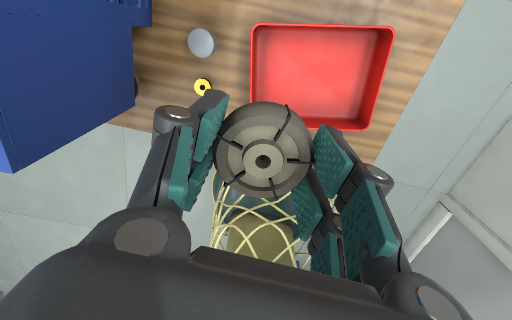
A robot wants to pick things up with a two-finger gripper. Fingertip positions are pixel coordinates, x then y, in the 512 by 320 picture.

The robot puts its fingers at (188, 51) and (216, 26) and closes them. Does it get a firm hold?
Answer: Yes

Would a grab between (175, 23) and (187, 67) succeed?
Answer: No

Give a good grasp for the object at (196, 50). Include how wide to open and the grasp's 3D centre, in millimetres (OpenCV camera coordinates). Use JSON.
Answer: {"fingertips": [[199, 18], [209, 64]], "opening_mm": 56, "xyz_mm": [-70, -161, 311]}

